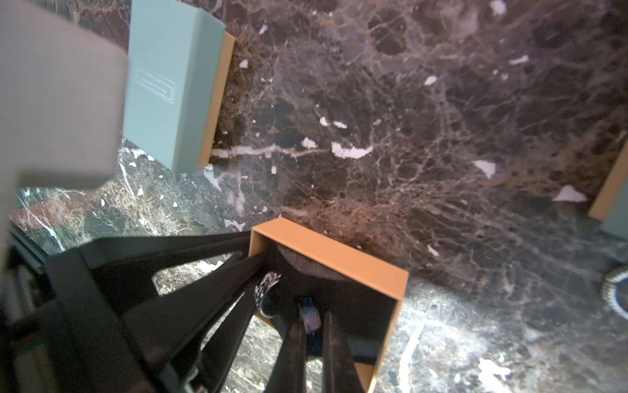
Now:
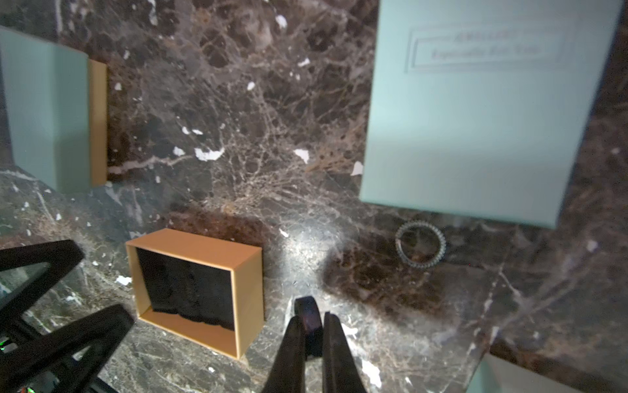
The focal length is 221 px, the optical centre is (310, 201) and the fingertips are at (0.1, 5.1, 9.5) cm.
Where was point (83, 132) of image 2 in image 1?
[206, 110]
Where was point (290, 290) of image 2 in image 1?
[425, 313]
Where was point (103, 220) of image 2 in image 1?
[193, 203]
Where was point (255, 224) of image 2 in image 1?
[395, 235]
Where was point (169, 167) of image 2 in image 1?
[292, 159]
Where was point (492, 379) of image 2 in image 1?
out of view
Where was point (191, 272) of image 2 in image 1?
[322, 281]
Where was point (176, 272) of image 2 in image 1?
[297, 275]
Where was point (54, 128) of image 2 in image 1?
[183, 103]
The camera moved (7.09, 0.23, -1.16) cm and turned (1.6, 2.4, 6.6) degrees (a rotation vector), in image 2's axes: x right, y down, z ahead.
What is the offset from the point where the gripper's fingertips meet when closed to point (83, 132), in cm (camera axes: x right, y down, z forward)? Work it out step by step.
In image 1: (206, 110)
Lens distortion: small
Corrected for the turn = (206, 110) rotated by (-1.6, -2.4, -6.6) degrees = (186, 128)
Shift in x = 186 - 83 = 103 px
Pixels from centre = 186 - 310 = -124 px
Depth = (focal length * move right - pixels from centre * move ahead) / shift = (221 * 7.09 - (-124) * (-1.16)) / 103 = (1566.89 - 143.84) / 103 = 1423.05 / 103 = 13.8 cm
Right of the camera ≈ -14.2 cm
Down from the camera ≈ -4.1 cm
Offset = (right, down, depth) - fingertips = (-14.2, -4.1, 13.8) - (0.1, 5.1, 9.5) = (-14.3, -9.2, 4.3) cm
Between the fingers? no
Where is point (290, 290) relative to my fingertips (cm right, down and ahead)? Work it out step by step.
In image 1: (425, 313)
Lens distortion: small
Corrected for the turn = (425, 313) rotated by (-1.6, -2.4, -6.6) degrees = (427, 305)
Shift in x = 427 - 290 = 137 px
Pixels from centre = 427 - 310 = 117 px
Depth = (focal length * move right - pixels from centre * move ahead) / shift = (221 * 7.09 - 117 * (-1.16)) / 137 = (1566.89 - (-135.72)) / 137 = 1702.61 / 137 = 12.4 cm
Right of the camera ≈ -1.1 cm
Down from the camera ≈ 4.7 cm
Offset = (right, down, depth) - fingertips = (-1.1, 4.7, 12.4) - (0.1, 5.1, 9.5) = (-1.2, -0.4, 2.9) cm
Between the fingers? no
